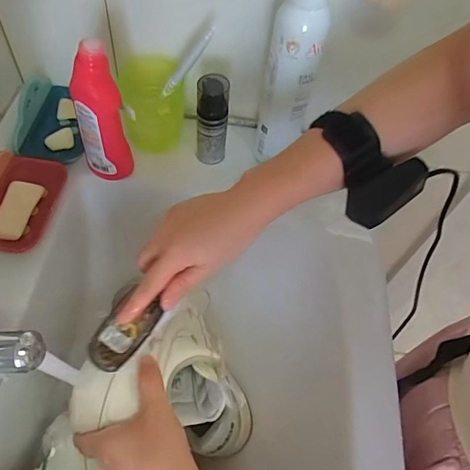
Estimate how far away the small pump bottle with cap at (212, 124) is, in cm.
54.5
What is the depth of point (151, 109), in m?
0.52
